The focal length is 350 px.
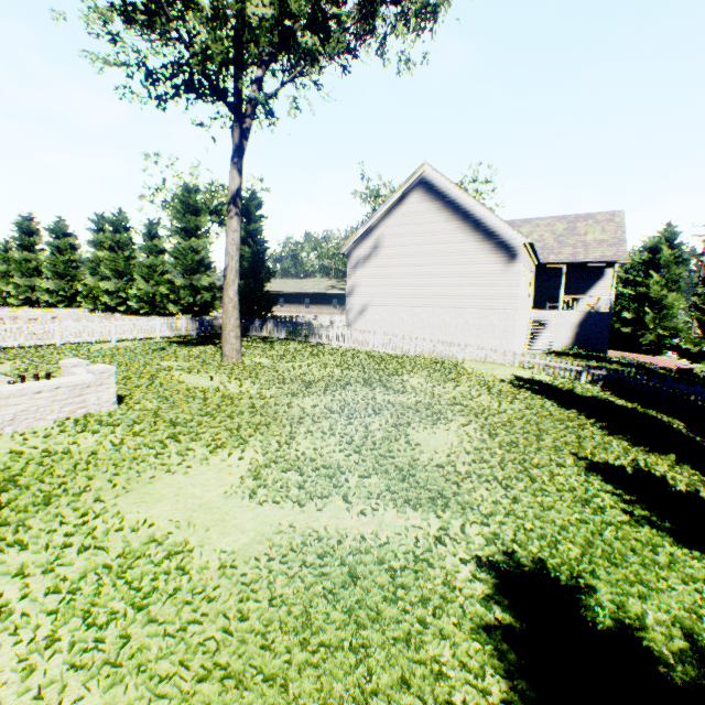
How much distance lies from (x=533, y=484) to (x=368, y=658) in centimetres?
447

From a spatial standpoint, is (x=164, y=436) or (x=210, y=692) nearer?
(x=210, y=692)

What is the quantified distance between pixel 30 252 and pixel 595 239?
215 feet

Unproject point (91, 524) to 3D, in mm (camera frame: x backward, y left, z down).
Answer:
(-4156, 3072, 2033)

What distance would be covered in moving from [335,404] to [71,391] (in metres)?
5.95

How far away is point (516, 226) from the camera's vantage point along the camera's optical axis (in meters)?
30.2

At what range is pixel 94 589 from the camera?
3312 mm

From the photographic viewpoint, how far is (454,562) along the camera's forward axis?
424 centimetres

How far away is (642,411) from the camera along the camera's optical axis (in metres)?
12.0

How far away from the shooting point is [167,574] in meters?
3.66

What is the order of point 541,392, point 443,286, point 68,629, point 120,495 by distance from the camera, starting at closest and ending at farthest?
point 68,629 < point 120,495 < point 541,392 < point 443,286

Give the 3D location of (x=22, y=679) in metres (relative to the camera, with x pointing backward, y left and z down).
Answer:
(-2.58, 2.42, 2.39)

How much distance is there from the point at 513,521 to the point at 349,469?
259 cm

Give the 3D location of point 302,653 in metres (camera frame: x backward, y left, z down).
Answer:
(-2.96, 0.42, 2.53)

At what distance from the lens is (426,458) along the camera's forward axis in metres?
6.82

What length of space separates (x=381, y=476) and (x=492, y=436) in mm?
3464

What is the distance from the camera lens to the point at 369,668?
2918 mm

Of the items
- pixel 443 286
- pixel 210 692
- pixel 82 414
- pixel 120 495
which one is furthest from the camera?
pixel 443 286

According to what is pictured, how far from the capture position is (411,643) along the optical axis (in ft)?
10.6

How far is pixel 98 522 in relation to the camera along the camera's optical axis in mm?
4316

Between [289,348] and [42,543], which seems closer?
[42,543]

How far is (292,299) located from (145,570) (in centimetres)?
5250

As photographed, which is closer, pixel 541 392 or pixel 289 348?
pixel 541 392
